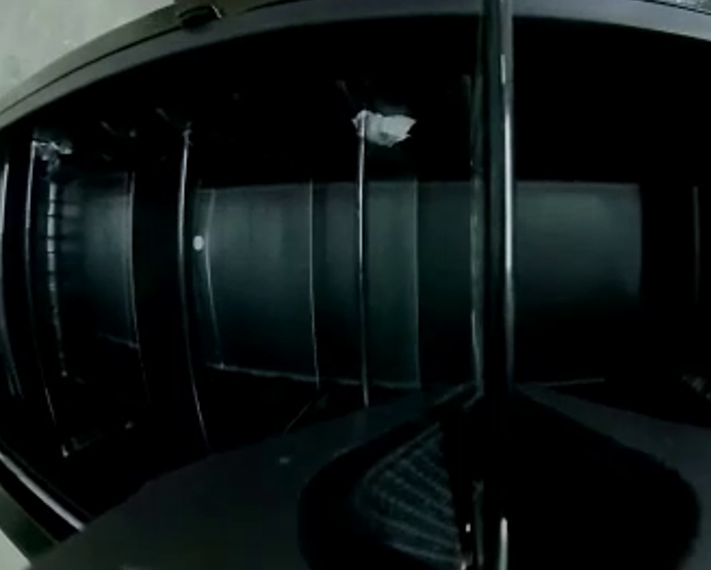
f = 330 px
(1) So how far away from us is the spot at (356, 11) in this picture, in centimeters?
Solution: That's 11.2 cm.
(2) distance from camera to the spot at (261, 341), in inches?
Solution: The camera is 20.5 in from the spot at (261, 341).
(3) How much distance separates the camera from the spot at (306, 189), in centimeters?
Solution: Roughly 45.8 cm.
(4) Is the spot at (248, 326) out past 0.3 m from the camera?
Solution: yes
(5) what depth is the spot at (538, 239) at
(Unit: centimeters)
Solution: The camera is 36.6 cm from the spot at (538, 239).
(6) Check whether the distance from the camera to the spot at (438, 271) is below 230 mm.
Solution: no
